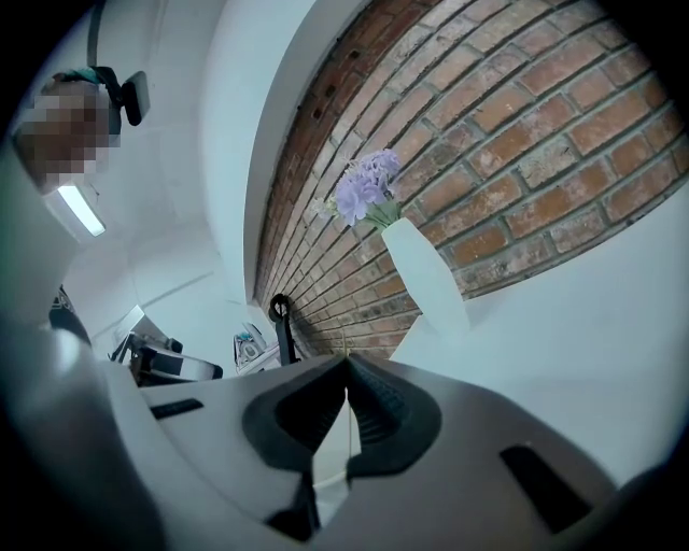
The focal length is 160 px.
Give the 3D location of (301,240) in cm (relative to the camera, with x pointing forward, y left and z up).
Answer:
(68.7, 19.6, 15.7)

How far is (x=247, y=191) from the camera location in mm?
546

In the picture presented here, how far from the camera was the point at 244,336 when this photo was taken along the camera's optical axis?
1538 millimetres

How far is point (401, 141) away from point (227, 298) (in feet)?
8.699

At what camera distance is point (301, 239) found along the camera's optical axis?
26.78 inches

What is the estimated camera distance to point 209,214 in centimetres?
174.9

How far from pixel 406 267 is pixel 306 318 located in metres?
0.907

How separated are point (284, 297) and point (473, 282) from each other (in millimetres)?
1089

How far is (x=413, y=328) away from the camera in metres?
0.361

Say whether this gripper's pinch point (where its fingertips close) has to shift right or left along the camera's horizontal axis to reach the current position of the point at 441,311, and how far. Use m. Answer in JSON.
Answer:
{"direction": "right", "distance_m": 0.159}

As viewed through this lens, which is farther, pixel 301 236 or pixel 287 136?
pixel 301 236

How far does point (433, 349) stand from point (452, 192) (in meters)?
0.292

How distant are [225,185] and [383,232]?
3.261ft

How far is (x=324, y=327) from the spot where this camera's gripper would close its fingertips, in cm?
82.9

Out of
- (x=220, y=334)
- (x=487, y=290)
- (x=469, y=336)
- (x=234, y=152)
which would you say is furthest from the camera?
(x=220, y=334)

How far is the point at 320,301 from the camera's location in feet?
2.599

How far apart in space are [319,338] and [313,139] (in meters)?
1.036

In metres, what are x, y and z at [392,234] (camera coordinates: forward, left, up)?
(0.244, -0.071, 0.066)

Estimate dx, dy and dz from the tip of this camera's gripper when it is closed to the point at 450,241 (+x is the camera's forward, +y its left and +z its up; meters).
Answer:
(0.190, -0.219, 0.125)

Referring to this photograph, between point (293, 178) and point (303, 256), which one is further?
point (303, 256)

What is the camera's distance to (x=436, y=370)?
20.4 centimetres

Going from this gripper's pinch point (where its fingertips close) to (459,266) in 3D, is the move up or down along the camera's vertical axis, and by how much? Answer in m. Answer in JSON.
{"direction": "up", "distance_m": 0.074}

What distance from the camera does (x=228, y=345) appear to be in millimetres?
1835

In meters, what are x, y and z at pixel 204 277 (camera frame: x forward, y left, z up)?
(1.974, 2.134, -0.009)

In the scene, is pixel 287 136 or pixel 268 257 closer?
pixel 287 136

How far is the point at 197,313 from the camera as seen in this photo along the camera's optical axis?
1771mm

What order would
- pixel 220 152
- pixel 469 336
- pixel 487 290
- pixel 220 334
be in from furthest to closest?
pixel 220 334 > pixel 220 152 > pixel 487 290 > pixel 469 336
